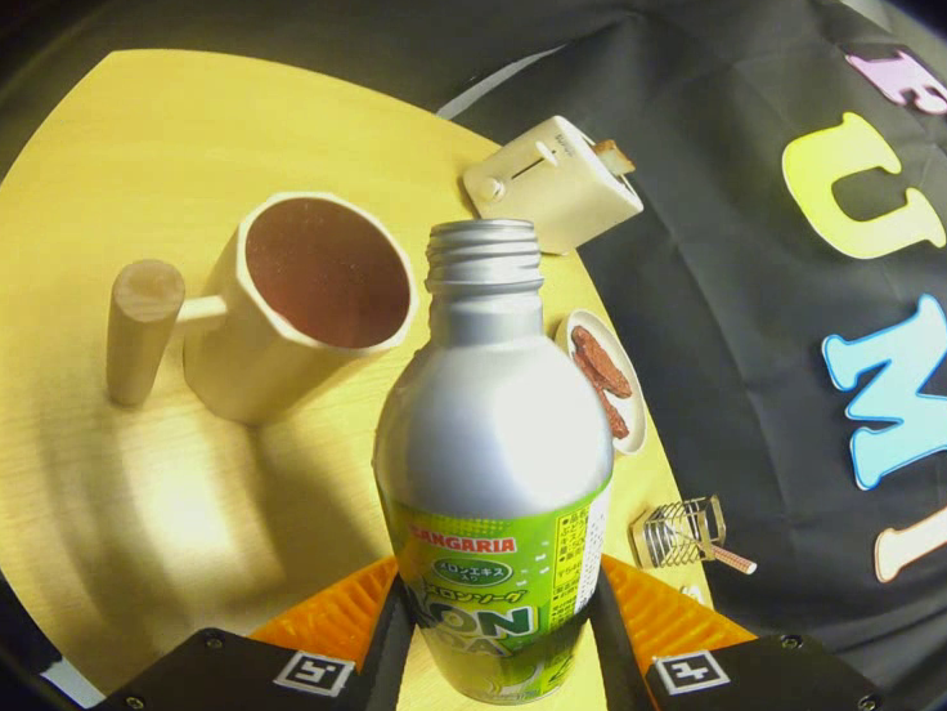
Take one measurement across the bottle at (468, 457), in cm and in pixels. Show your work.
Real size ≈ 5.6 cm
Opposite edges: (375, 448), (610, 473)
Apparent size = √((610 - 375)² + (473 - 448)²) = 236 px
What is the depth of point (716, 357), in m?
0.689
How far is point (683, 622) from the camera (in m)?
0.091
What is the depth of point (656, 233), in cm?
70.9
